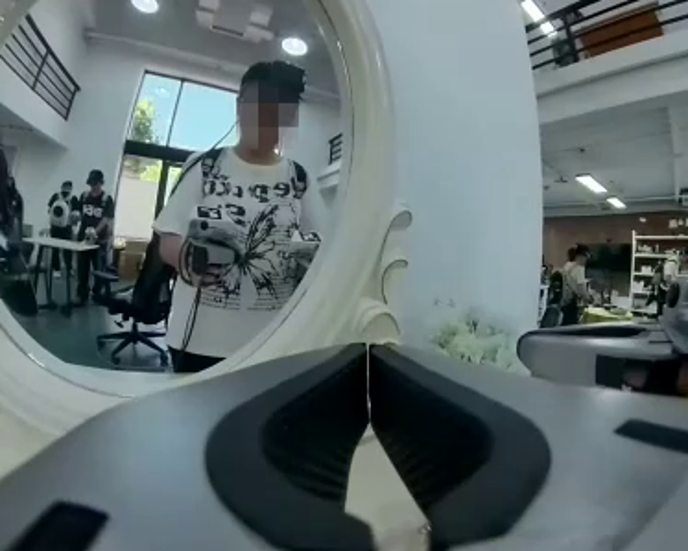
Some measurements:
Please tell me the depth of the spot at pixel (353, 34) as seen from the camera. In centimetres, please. About 26 cm from the camera.
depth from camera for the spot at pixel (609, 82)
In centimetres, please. Close to 133 cm.
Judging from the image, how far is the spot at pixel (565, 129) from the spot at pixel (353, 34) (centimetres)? Best guess: 299 cm.
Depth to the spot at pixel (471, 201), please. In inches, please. The camera is 18 in from the spot at pixel (471, 201).
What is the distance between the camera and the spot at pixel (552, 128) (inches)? 80 in, roughly.
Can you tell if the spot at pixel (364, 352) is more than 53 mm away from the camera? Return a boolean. True
